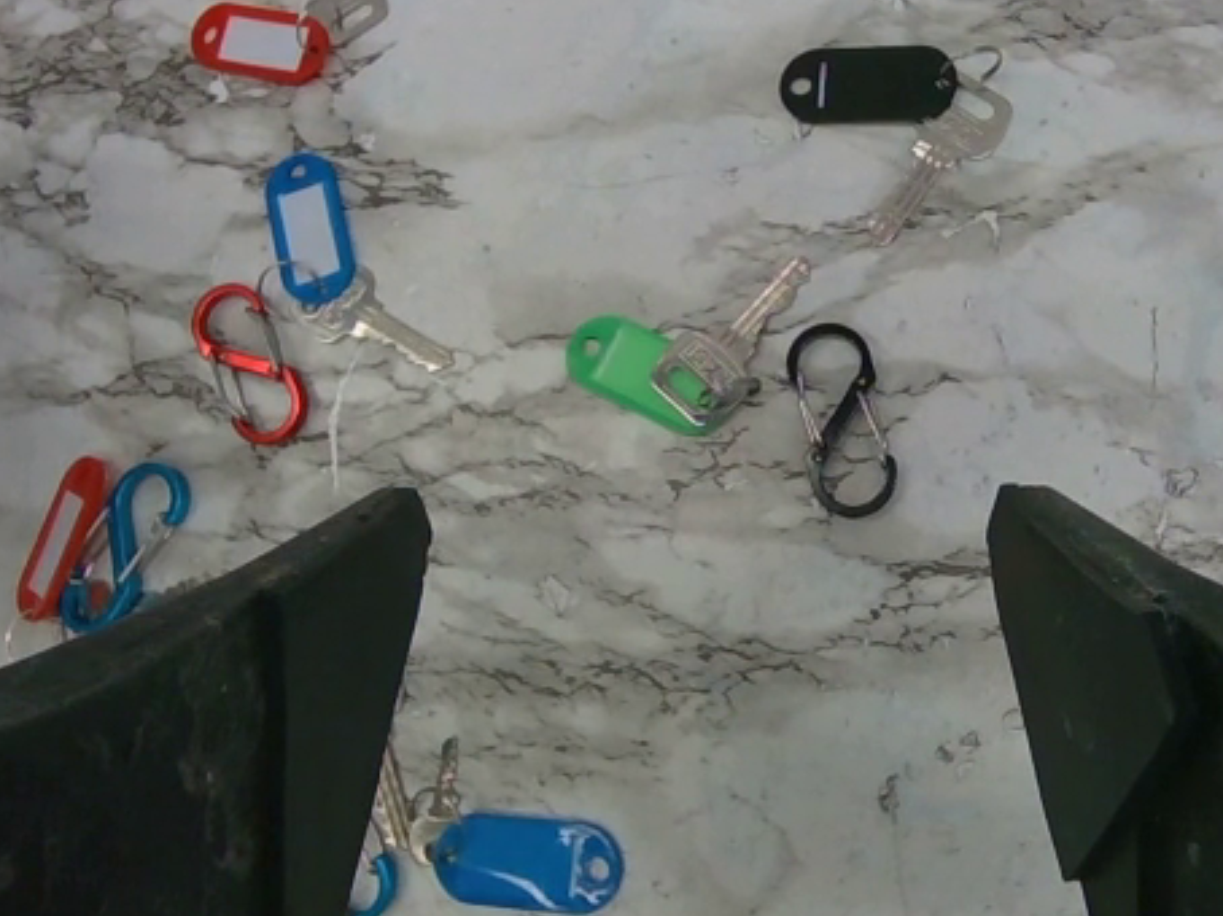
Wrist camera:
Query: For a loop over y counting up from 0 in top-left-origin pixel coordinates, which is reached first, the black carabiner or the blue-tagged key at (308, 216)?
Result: the blue-tagged key
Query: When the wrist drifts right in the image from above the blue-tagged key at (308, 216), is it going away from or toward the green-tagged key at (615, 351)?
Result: toward
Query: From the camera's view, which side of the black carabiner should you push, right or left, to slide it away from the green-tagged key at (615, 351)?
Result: left
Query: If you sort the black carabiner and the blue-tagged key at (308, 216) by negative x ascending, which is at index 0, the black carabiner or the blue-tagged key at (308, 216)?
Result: the black carabiner
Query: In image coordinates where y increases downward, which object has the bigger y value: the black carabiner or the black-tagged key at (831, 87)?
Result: the black carabiner
